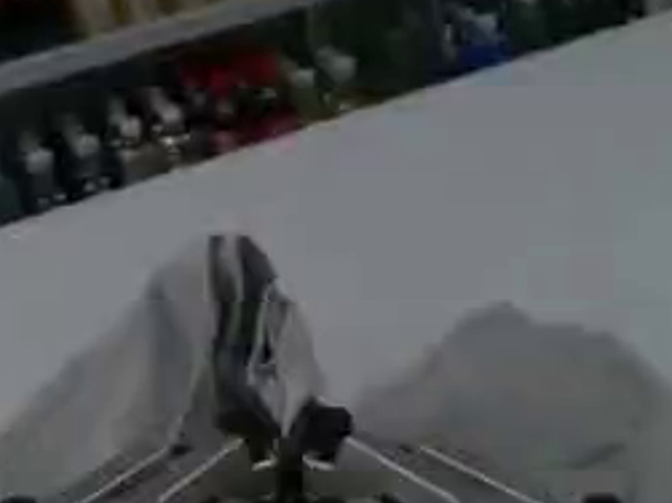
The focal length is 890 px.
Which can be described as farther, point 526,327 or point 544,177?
point 544,177

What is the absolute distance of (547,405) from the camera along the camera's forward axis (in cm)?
31.2

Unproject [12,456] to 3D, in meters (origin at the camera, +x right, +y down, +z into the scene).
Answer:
(-0.124, 0.079, 0.330)

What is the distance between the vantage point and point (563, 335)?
35.9 cm

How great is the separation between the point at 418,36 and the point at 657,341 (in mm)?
1036

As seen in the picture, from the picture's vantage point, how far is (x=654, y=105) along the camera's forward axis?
554mm

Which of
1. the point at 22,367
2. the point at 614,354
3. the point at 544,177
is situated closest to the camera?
the point at 614,354

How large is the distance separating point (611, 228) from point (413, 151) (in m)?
0.151

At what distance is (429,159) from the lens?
53.7 cm

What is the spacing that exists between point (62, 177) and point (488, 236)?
1.026 metres

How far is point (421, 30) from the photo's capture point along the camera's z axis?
1.328 metres

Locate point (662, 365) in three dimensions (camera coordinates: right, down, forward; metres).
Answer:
(0.119, 0.042, 0.346)

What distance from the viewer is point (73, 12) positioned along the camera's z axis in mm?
1240

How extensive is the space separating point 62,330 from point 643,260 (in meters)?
0.274

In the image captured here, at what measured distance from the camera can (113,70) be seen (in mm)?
1488

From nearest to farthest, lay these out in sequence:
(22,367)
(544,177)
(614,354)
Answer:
(614,354) → (22,367) → (544,177)

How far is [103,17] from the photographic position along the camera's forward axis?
4.082 feet

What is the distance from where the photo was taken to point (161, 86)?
1445mm

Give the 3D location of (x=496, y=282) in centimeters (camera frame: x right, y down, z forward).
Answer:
(7.1, 1.3, 41.2)

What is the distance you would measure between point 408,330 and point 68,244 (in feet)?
0.747

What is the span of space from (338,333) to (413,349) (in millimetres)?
37
